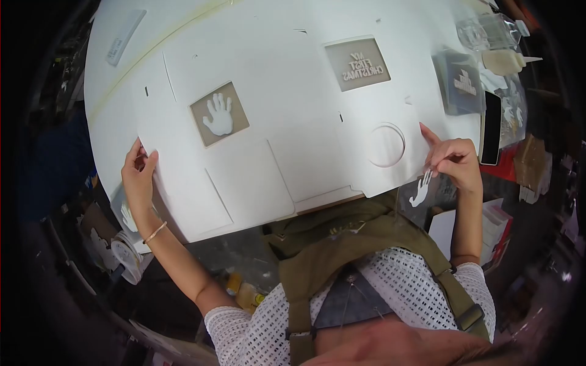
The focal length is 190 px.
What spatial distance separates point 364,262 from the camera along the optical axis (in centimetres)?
25.5

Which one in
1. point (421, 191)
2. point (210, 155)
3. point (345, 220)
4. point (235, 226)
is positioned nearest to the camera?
point (421, 191)

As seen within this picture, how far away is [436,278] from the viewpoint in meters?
0.19

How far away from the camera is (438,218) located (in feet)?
3.43

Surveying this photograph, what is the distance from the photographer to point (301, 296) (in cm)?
23.0

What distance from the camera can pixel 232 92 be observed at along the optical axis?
0.23 metres

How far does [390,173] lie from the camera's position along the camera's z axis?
11.39 inches

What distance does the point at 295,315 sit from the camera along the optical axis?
7.95 inches

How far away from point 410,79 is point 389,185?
0.607 ft

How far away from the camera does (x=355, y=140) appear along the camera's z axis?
0.27m

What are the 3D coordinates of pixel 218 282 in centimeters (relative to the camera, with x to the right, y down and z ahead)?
(-67.5, 69.1, 121.5)

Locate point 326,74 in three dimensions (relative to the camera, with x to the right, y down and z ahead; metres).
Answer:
(0.027, -0.166, 0.225)

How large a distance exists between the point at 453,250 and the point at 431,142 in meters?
0.27

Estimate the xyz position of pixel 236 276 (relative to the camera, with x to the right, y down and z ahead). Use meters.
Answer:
(-0.569, 0.681, 1.350)

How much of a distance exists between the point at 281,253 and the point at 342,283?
174mm

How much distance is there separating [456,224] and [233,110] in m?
0.47

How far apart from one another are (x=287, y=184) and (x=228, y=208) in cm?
10.9

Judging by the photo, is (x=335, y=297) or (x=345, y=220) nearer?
(x=335, y=297)

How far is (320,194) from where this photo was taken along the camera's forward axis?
29.8 centimetres

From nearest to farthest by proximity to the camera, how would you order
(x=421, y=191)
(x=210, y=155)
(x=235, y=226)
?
(x=421, y=191) → (x=210, y=155) → (x=235, y=226)

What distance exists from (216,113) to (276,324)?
1.040ft

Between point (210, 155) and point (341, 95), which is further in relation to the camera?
point (210, 155)

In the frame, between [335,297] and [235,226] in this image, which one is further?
[235,226]
